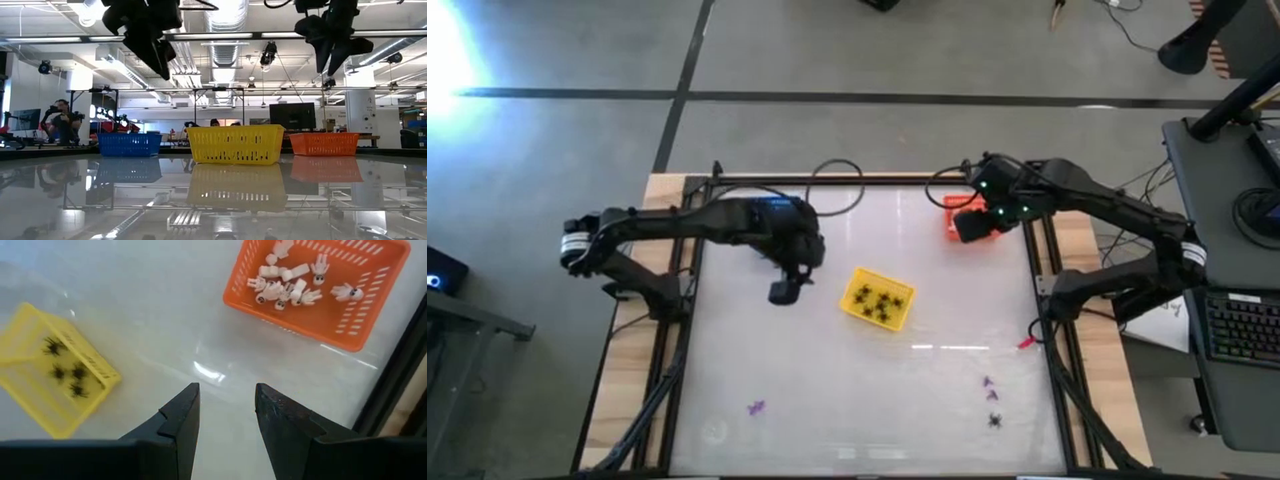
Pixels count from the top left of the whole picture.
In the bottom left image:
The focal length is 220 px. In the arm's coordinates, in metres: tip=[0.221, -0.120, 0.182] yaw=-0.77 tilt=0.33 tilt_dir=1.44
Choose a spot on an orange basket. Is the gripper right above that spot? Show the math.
Orange basket: pixel (374, 287)
Where the gripper would land: (248, 360)
Offset right in the image ≈ 0.131 m
Offset up in the image ≈ 0.085 m
Image right, in the arm's axes = (cos(yaw), sin(yaw)) = (cos(-0.77), sin(-0.77)) = (0.718, -0.696)
Image up, in the arm's axes = (-sin(yaw), cos(yaw)) = (0.696, 0.718)
Move = offset right × image right + offset up × image up = 0.131 × (0.718, -0.696) + 0.085 × (0.696, 0.718) = (0.153, -0.030) m
Goal = tip + move = (0.221, -0.120) + (0.153, -0.030) = (0.374, -0.150) m
Distance to move = √(0.153² + (-0.030)²) = 0.156 m
Lined up (within 0.02 m)? 0.156 ≥ 0.02, so no
